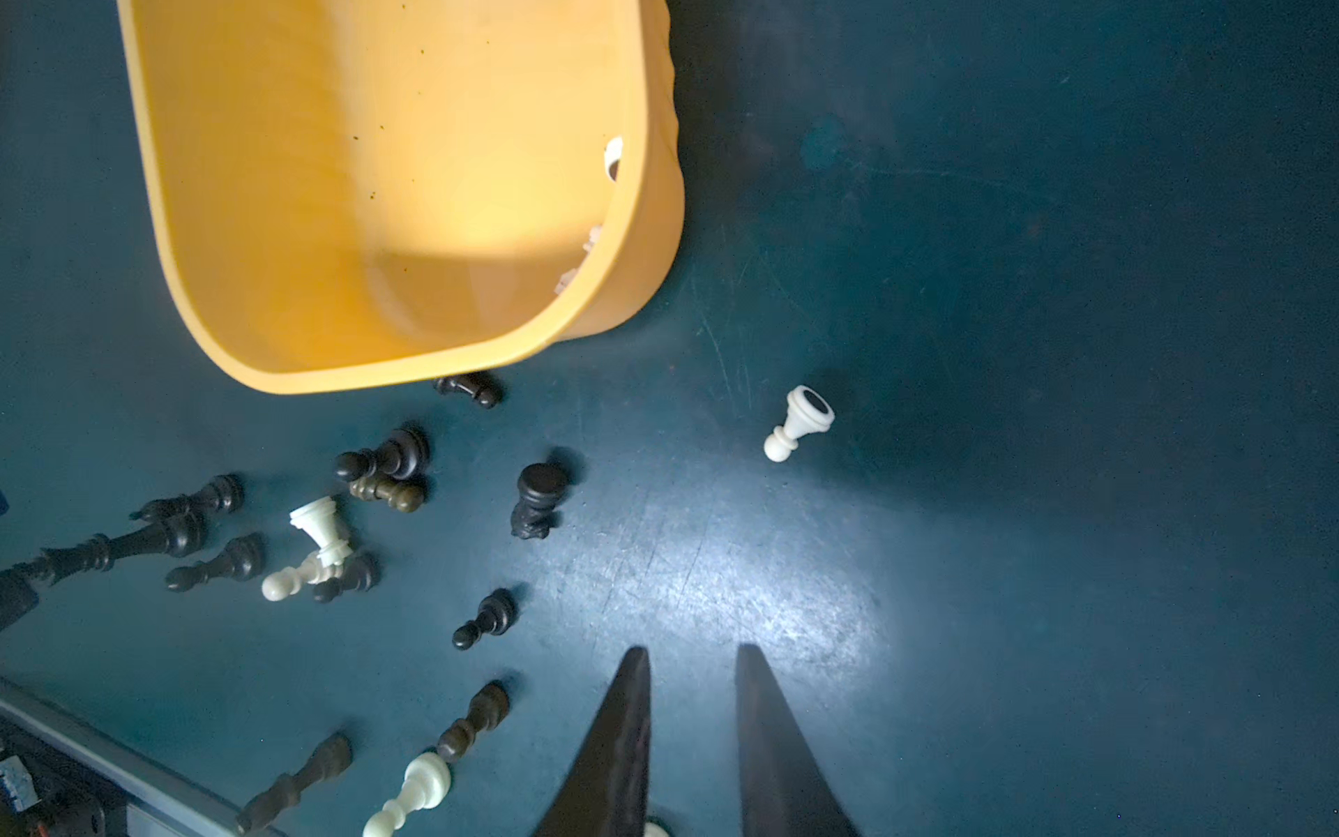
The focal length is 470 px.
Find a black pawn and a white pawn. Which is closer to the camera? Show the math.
Black pawn: pixel (495, 617), depth ~ 19.6 cm
White pawn: pixel (811, 416), depth ~ 14.9 cm
Compare the depths: 14.9 < 19.6
Closer: white pawn
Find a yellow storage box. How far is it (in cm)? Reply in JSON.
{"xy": [383, 193], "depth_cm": 19.7}
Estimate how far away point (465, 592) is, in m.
0.209
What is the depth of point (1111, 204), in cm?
13.2
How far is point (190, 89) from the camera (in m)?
0.150
